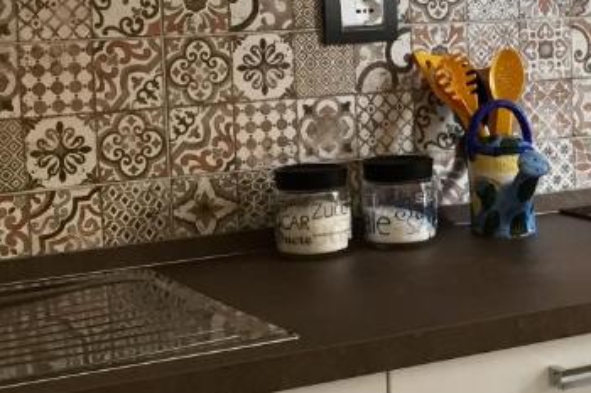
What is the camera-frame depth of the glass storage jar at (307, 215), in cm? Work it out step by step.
Edges: (312, 161), (312, 257)
True size across the line of sight ≈ 13.4 cm
Apparent size = 257 - 161 = 96 px
Focal length ≈ 1440 px
Distance = focal length * true size / apparent size = 1440 * 13.4 / 96 = 201.0 cm
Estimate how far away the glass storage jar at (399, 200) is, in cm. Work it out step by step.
Edges: (397, 153), (397, 246)
True size across the line of sight ≈ 13.5 cm
Apparent size = 246 - 153 = 93 px
Distance = focal length * true size / apparent size = 1440 * 13.5 / 93 = 209.0 cm
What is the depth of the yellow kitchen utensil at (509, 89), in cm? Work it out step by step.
Edges: (507, 47), (507, 134)
True size across the line of sight ≈ 13.7 cm
Apparent size = 134 - 47 = 87 px
Distance = focal length * true size / apparent size = 1440 * 13.7 / 87 = 226.8 cm
